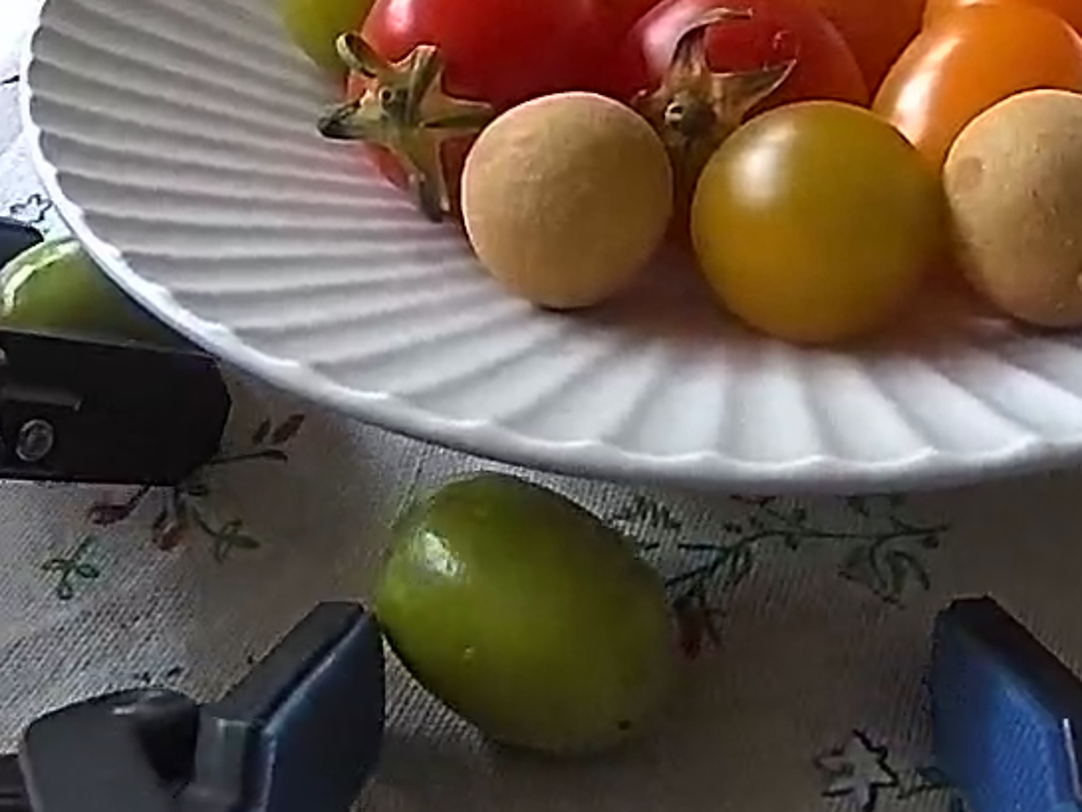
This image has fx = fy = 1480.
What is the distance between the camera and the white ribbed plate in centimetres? 19.8
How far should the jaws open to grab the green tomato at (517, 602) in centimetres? 3.4
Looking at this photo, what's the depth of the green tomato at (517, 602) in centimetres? 14.7
